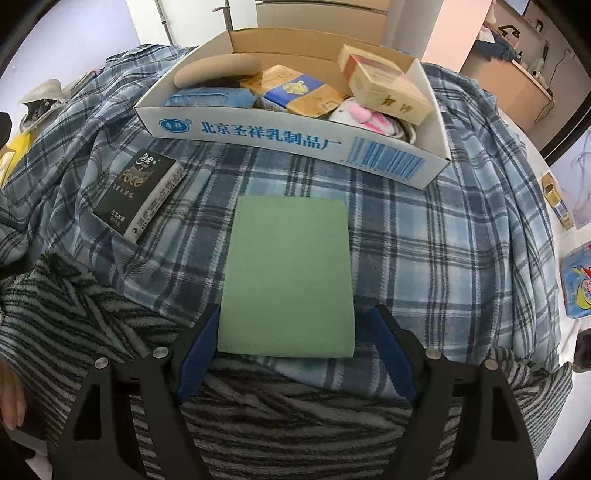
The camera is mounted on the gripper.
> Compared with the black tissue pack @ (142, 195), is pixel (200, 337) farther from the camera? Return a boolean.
false
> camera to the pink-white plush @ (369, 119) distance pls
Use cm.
13.7
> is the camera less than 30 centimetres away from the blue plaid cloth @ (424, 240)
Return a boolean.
true
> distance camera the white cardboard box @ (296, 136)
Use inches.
5.3
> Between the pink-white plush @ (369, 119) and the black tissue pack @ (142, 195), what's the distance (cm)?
16.2
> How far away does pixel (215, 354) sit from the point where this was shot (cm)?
9.8
